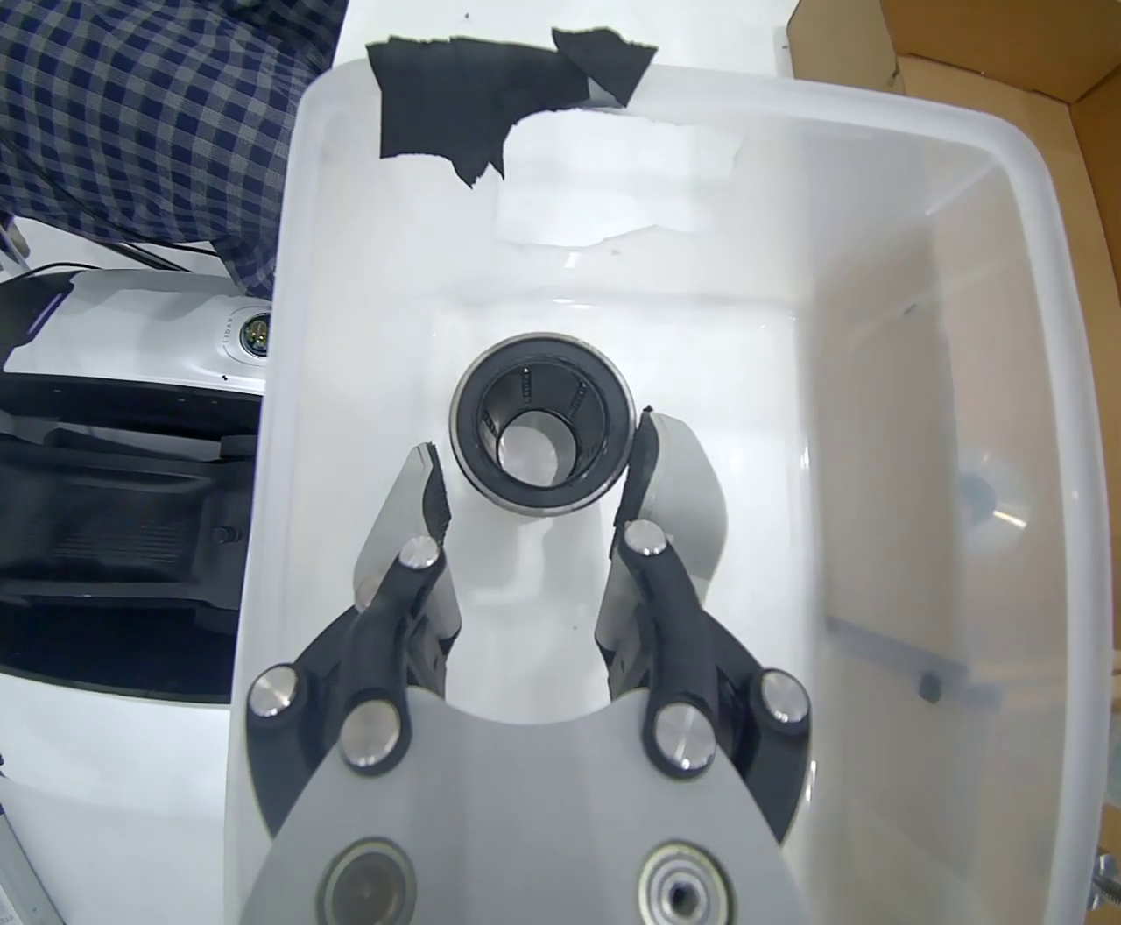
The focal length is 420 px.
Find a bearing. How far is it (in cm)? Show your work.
Pixel: (604, 413)
Edges: (448, 425), (634, 425)
Size in pixels = 634 − 448 = 186 px
Actual size ≈ 4.9 cm
Distance from the camera = focal length × actual size ÷ size in pixels = 420 × 4.9 ÷ 186 = 11.1 cm
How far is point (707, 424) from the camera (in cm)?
18.3
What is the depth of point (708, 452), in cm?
18.2
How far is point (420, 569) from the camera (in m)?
0.084
